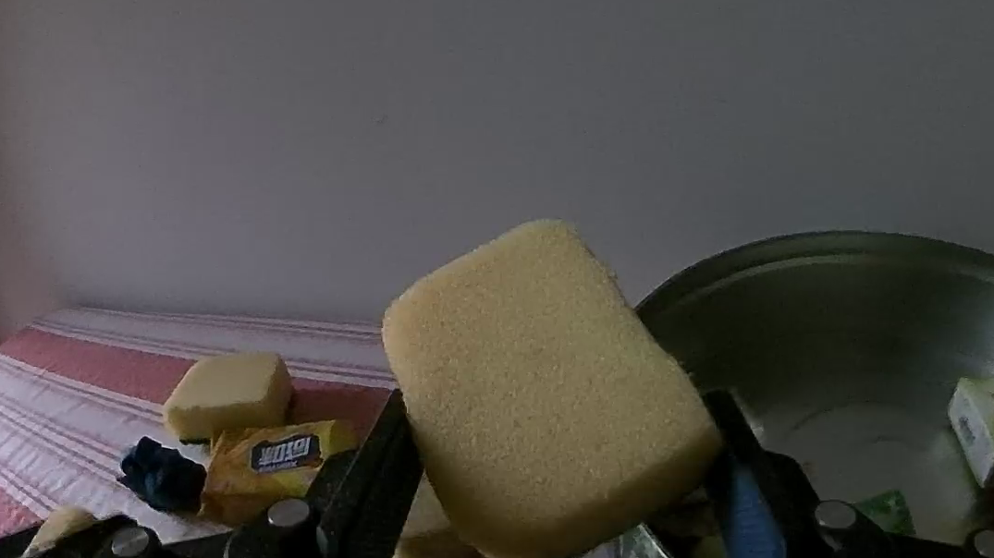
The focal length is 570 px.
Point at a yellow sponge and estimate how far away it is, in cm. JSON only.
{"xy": [558, 425], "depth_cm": 10.3}
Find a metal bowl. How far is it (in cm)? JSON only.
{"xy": [840, 342], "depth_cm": 26.5}
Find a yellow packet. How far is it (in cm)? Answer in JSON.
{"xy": [255, 467], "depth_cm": 22.4}
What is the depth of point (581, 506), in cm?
9.3
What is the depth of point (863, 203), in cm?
32.5
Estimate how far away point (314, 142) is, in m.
0.375
